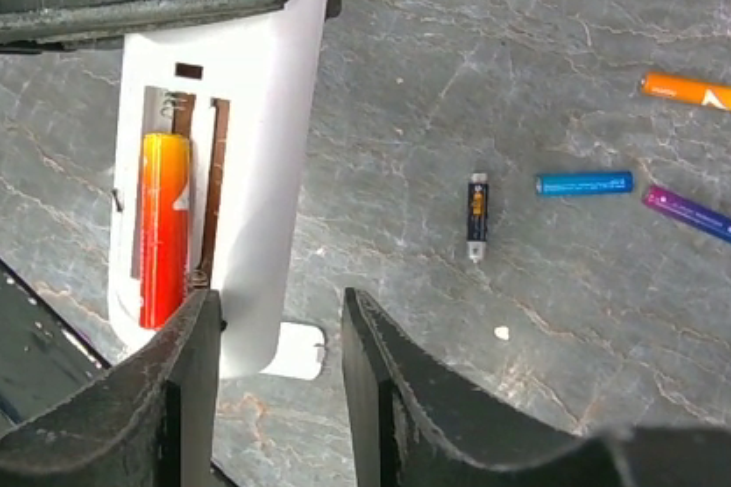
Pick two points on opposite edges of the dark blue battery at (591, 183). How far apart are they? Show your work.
Actual span ≈ 4.3 cm
Opposite edges: (537, 185), (633, 182)
Apparent span = √((633 − 537)² + (185 − 182)²) = 96 px
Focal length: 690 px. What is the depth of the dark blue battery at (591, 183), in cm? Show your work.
Depth = focal length × actual span / apparent span = 690 × 4.3 / 96 = 30.9 cm
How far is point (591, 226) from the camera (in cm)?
32.6
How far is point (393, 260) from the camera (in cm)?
34.8
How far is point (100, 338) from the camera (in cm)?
38.4
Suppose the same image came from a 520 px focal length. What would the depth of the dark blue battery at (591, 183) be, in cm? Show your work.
Depth = focal length × actual span / apparent span = 520 × 4.3 / 96 = 23.3 cm
